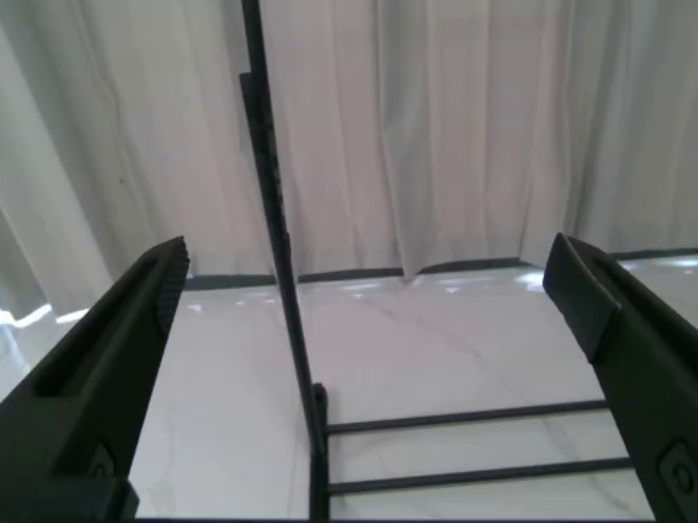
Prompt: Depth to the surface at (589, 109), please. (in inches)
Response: 49.6 in.

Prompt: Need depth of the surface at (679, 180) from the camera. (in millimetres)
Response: 1392 mm.

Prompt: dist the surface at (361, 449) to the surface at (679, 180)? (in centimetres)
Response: 120.2 cm.

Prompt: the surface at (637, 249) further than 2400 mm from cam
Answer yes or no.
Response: No.

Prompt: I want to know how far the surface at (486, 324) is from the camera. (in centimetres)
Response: 129.1 cm.

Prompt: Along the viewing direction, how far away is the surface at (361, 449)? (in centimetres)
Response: 96.0 cm.

